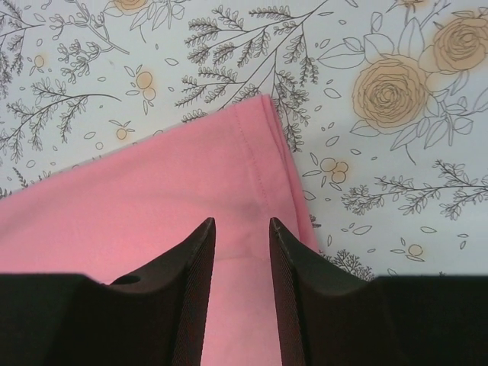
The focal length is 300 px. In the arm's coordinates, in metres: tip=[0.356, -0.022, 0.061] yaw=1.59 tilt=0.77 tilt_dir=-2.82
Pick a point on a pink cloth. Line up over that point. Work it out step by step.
Pink cloth: pixel (97, 220)
Where the gripper would land: (263, 205)
Gap right in the picture ~ -0.134 m
Gap up in the picture ~ -0.021 m
Picture right, in the arm's axes = (cos(yaw), sin(yaw)) = (cos(1.59), sin(1.59)) = (-0.019, 1.000)
Picture up, in the arm's axes = (-sin(yaw), cos(yaw)) = (-1.000, -0.019)
Move = gap right * picture right + gap up * picture up = -0.134 * (-0.019, 1.000) + (-0.021) * (-1.000, -0.019) = (0.024, -0.134) m
Target = tip + move = (0.356, -0.022) + (0.024, -0.134) = (0.380, -0.156) m
Distance to move = sqrt(0.024**2 + (-0.134)**2) = 0.136 m
Lined up already (within 0.02 m)? 0.136 >= 0.02, so no
